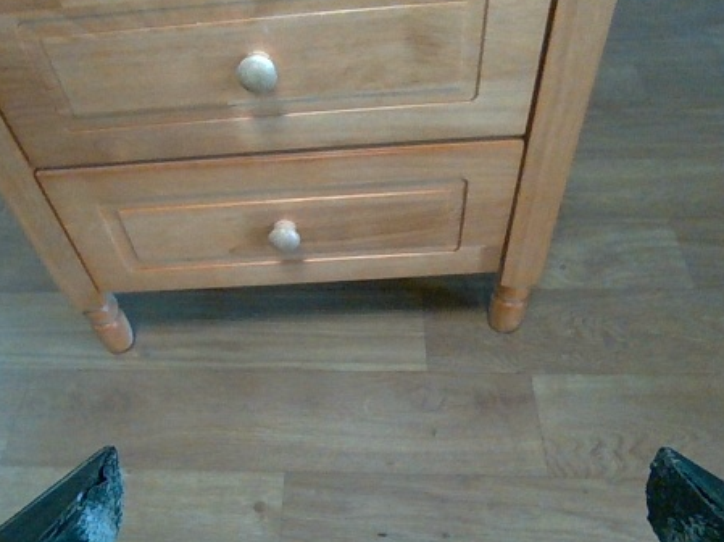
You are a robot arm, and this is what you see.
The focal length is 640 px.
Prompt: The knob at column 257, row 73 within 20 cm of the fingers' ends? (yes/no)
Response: No.

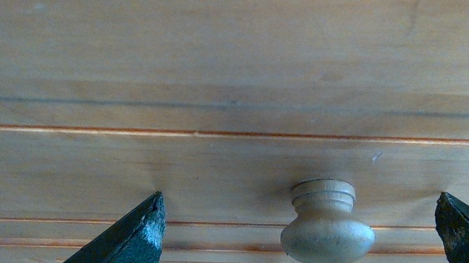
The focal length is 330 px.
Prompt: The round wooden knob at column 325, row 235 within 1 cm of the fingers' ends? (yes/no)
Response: No.

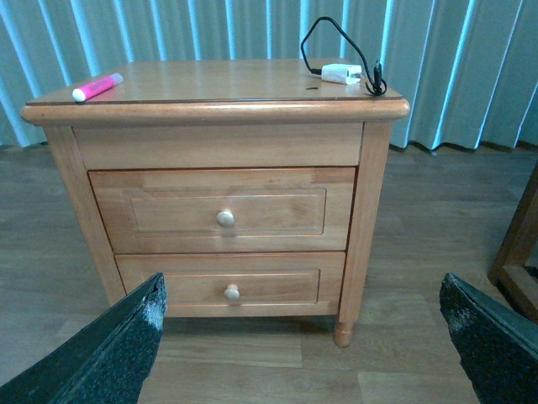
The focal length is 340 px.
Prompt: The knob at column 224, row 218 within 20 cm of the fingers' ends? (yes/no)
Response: No.

